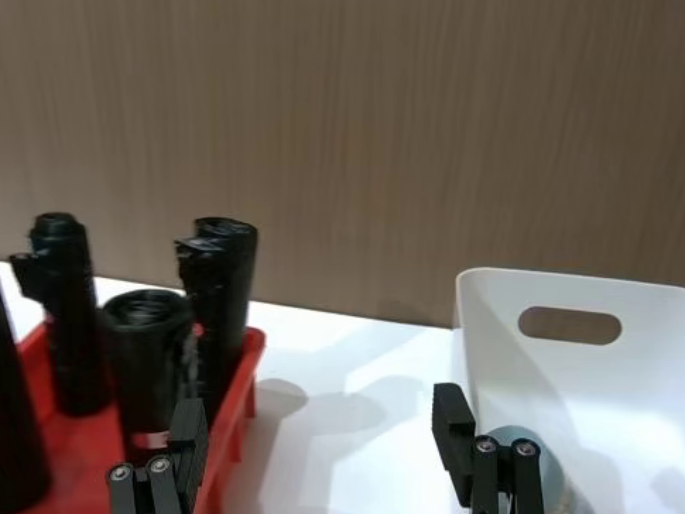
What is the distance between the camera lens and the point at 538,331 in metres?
0.556

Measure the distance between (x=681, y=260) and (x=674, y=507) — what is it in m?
0.211

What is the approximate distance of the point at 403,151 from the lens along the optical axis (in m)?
0.506

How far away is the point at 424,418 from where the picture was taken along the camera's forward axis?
0.453 m

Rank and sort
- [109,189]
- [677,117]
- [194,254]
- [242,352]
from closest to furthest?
[194,254], [242,352], [677,117], [109,189]

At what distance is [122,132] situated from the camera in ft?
1.808

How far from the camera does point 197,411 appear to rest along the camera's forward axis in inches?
5.91

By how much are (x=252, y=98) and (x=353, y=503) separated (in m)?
0.353

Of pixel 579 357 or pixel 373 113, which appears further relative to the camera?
pixel 373 113

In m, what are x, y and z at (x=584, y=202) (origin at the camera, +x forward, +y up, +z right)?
(0.493, 0.048, 0.209)

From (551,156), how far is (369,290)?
0.704 ft

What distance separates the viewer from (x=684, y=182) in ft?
1.540

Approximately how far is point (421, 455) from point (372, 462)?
3.7 centimetres

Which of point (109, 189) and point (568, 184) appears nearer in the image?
point (568, 184)

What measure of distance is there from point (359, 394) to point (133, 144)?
335 millimetres

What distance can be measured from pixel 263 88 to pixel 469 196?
21.4cm

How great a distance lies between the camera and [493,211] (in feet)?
1.682

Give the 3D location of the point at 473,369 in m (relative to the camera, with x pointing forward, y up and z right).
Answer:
(0.471, -0.092, 0.108)

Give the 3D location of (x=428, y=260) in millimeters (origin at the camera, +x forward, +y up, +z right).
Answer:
(547, -3, 83)

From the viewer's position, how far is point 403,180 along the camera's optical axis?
0.517 meters

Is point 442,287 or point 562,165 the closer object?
point 562,165

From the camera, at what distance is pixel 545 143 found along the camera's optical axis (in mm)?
478

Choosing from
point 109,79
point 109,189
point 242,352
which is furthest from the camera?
point 109,189
